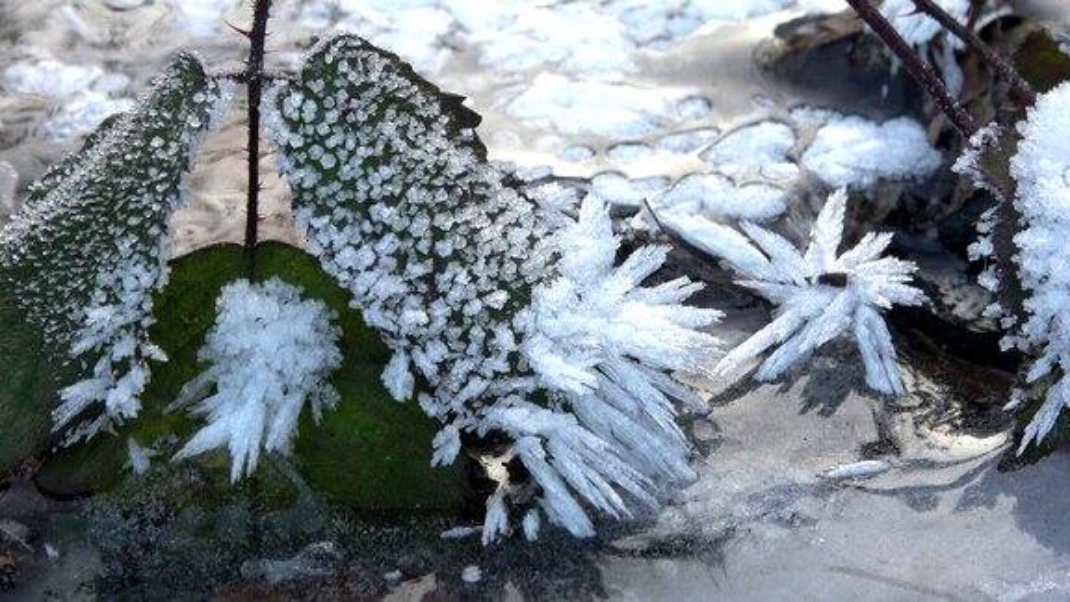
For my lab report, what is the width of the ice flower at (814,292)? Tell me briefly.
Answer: Approximately 1.3 inches.
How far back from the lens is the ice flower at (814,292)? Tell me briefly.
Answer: The depth is 11.4 inches.
